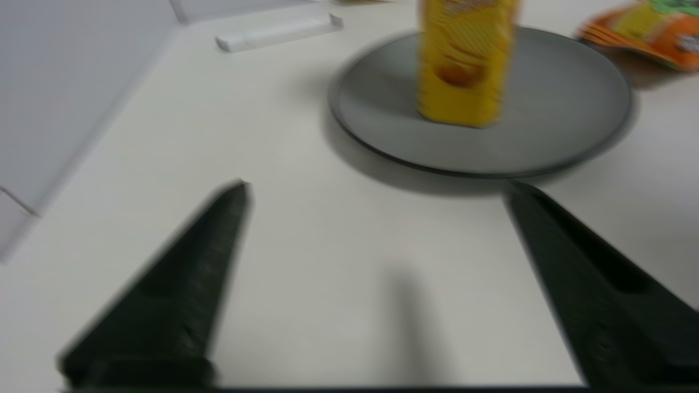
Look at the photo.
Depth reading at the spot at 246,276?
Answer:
8.4in.
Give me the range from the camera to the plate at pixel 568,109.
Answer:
10.5in.
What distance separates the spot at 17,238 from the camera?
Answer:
10.4in.
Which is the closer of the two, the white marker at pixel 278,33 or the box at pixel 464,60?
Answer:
The box.
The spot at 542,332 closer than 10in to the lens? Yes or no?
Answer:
Yes.
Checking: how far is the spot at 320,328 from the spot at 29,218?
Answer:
10.3in.
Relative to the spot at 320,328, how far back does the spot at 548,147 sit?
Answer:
2.2in.
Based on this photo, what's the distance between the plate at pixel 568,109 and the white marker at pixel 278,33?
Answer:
13.6in.
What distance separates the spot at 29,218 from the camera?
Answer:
10.9in.
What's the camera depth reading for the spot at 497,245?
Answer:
8.1in.
